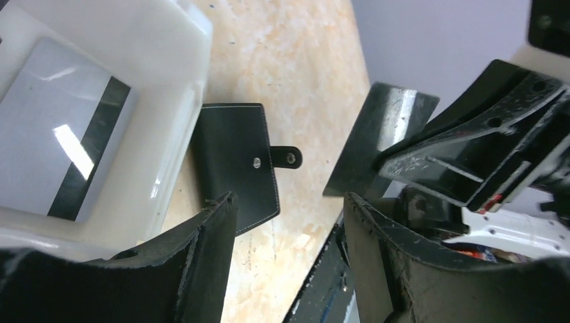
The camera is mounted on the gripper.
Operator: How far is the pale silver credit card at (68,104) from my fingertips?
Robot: The gap is 12.9 cm.
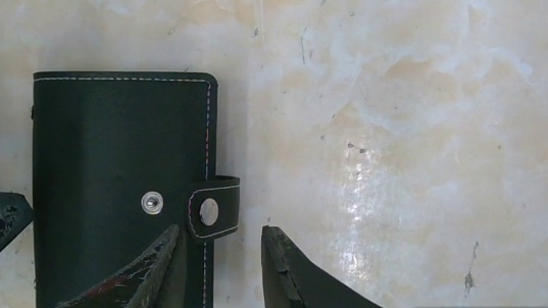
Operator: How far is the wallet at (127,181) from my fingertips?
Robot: The gap is 5.1 cm.
